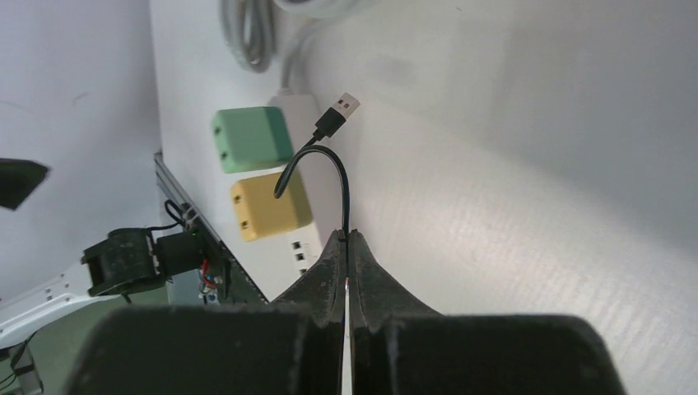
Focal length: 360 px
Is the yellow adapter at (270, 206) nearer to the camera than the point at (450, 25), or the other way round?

The point at (450, 25).

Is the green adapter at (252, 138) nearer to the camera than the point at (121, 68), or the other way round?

The green adapter at (252, 138).

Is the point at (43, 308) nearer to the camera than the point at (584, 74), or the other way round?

The point at (584, 74).

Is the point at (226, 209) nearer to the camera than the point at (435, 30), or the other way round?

The point at (435, 30).

